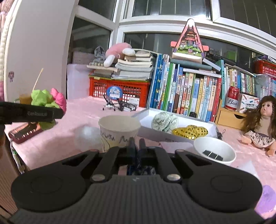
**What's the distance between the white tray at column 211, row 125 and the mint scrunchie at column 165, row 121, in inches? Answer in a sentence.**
In the real scene, the white tray at column 211, row 125 and the mint scrunchie at column 165, row 121 are separated by 9.1 inches, point to point.

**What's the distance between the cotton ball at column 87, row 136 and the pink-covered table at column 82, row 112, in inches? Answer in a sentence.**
In the real scene, the cotton ball at column 87, row 136 and the pink-covered table at column 82, row 112 are separated by 10.6 inches, point to point.

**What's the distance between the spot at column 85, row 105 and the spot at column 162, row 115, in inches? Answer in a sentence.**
In the real scene, the spot at column 85, row 105 and the spot at column 162, row 115 are separated by 15.0 inches, point to point.

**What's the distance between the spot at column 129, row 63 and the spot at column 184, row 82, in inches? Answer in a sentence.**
In the real scene, the spot at column 129, row 63 and the spot at column 184, row 82 are separated by 11.7 inches, point to point.

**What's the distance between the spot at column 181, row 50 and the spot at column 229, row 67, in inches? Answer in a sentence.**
In the real scene, the spot at column 181, row 50 and the spot at column 229, row 67 are separated by 11.3 inches, point to point.

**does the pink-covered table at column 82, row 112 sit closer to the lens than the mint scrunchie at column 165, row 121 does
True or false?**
false

